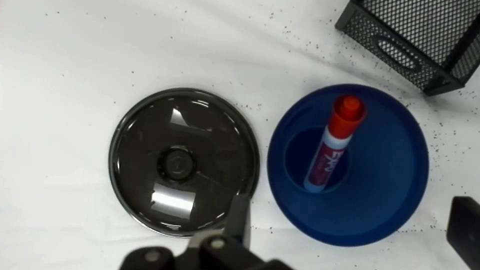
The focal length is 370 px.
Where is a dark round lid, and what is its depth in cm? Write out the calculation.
Location: (182, 153)
Endpoints: (132, 215), (232, 107)
Size in the image = √((232 − 132)² + (215 − 107)²) = 147 px
Actual size ≈ 11.9 cm
Distance = focal length × actual size ÷ size in the image = 370 × 11.9 ÷ 147 = 30.0 cm
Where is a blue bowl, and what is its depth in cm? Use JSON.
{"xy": [356, 191], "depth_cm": 27.7}
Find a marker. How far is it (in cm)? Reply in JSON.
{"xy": [349, 110], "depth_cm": 19.1}
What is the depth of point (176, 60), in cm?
29.6
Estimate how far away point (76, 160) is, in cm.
29.9
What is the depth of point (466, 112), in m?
0.31
